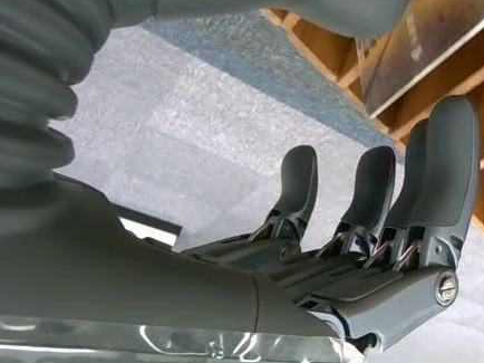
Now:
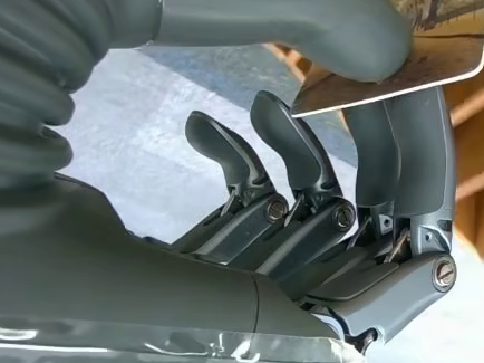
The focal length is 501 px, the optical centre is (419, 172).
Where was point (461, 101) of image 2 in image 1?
[476, 70]
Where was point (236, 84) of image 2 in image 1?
[249, 64]
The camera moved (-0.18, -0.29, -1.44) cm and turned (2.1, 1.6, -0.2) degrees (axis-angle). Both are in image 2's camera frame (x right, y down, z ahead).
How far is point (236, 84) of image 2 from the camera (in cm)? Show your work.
In image 1: (249, 64)
Lens distortion: small
Corrected for the turn = (249, 64) rotated by (-2.1, -1.6, 0.2) degrees = (235, 81)
Parallax in y = 81 - 84 = -3 px, too small to triangulate
Depth ~ 121.3 cm
